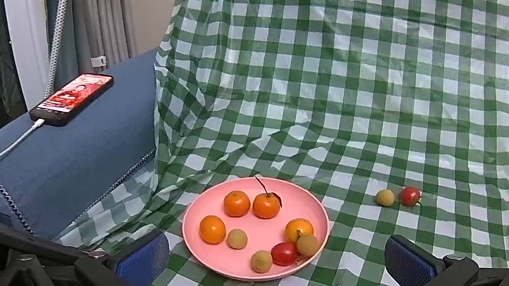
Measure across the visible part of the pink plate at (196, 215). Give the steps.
Actual size ≈ 19.8 cm
Edges: (181, 229), (330, 229)
Size in the image = 330 - 181 = 149 px
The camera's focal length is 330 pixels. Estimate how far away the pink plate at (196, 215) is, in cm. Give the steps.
Distance from the camera = focal length × actual size / size in the image = 330 × 19.8 / 149 = 43.9 cm
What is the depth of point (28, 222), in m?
0.318
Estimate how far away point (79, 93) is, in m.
0.461
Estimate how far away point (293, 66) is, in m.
0.706
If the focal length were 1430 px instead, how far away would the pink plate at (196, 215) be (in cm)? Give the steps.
Distance from the camera = focal length × actual size / size in the image = 1430 × 19.8 / 149 = 190.0 cm
